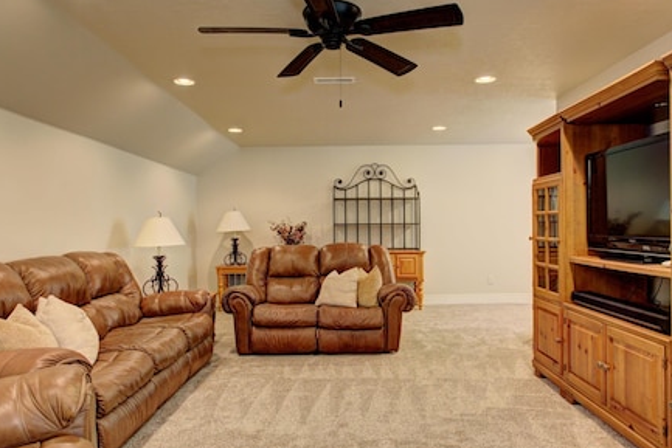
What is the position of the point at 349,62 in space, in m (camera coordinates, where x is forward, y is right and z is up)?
(3.33, 0.11, 1.26)

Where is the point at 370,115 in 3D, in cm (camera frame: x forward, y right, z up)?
(500, 40, 127)

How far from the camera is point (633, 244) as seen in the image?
260 centimetres

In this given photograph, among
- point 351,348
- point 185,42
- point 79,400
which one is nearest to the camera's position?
point 79,400

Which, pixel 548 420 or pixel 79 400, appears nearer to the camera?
pixel 79 400

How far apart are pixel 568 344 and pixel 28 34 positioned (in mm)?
4053

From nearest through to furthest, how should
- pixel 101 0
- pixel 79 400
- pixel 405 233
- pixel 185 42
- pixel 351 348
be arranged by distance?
pixel 79 400 < pixel 101 0 < pixel 185 42 < pixel 351 348 < pixel 405 233

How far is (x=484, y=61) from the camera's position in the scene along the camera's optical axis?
11.1 feet

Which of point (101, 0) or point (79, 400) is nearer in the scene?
point (79, 400)

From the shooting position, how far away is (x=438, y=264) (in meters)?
6.74

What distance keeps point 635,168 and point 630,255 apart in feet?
1.75

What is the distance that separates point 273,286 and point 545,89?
133 inches

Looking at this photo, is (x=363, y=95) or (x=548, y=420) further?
(x=363, y=95)

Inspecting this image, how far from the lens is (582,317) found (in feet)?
9.17

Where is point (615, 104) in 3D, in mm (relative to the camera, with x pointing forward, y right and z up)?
(2576, 1705, 726)

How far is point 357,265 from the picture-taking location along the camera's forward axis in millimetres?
4650

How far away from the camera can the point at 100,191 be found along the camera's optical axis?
4.27 meters

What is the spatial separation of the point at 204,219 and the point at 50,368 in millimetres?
5243

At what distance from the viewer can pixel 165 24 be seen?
2684 millimetres

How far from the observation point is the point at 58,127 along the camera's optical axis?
369 cm

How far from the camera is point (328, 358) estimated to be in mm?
3977

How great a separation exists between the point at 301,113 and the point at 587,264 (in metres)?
3.29

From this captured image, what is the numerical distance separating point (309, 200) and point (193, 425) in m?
4.52
